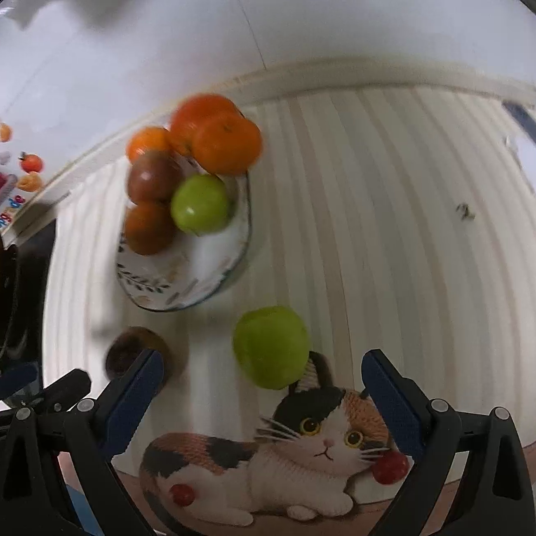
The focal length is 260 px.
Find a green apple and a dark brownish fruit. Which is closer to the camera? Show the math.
Green apple: pixel (271, 337), depth ~ 16.6 cm
Dark brownish fruit: pixel (156, 175), depth ~ 22.3 cm
Compare the depths: 16.6 < 22.3
Closer to the camera: green apple
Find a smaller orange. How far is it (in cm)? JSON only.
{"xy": [227, 144], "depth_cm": 18.8}
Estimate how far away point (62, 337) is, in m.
0.287
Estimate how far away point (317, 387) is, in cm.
18.9
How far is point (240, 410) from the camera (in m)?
0.200
